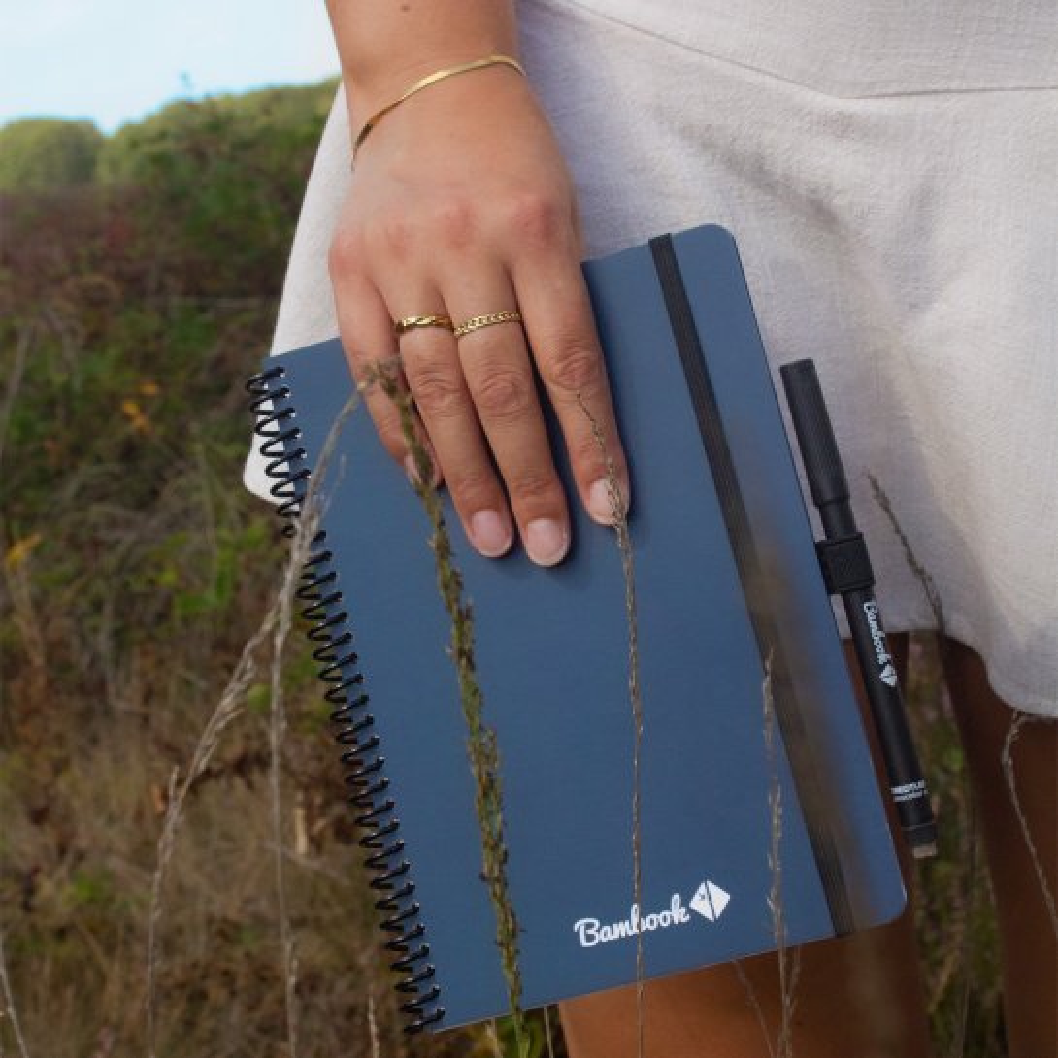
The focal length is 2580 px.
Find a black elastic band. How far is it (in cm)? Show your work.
Pixel: (750, 579)
Edge pixels: (662, 235), (849, 928)
Apparent span = √((849 - 662)² + (928 - 235)²) = 718 px
Actual span ≈ 20.5 cm
Distance from the camera = focal length · actual span / apparent span = 2580 · 20.5 / 718 = 73.7 cm
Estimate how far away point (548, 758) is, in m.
0.752
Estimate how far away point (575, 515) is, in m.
0.754
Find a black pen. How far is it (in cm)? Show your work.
Pixel: (859, 600)
Edge pixels: (796, 363), (925, 857)
Apparent span = √((925 - 796)² + (857 - 363)²) = 511 px
Actual span ≈ 15.1 cm
Distance from the camera = focal length · actual span / apparent span = 2580 · 15.1 / 511 = 76.2 cm
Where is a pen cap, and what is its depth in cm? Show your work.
Pixel: (814, 431)
Edge pixels: (794, 362), (833, 501)
Apparent span = √((833 - 794)² + (501 - 362)²) = 144 px
Actual span ≈ 4.3 cm
Distance from the camera = focal length · actual span / apparent span = 2580 · 4.3 / 144 = 77.0 cm
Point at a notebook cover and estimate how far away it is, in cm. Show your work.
Pixel: (587, 674)
Edge pixels: (587, 266), (633, 977)
Apparent span = √((633 - 587)² + (977 - 266)²) = 712 px
Actual span ≈ 20.6 cm
Distance from the camera = focal length · actual span / apparent span = 2580 · 20.6 / 712 = 74.6 cm
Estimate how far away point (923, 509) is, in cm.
81.4
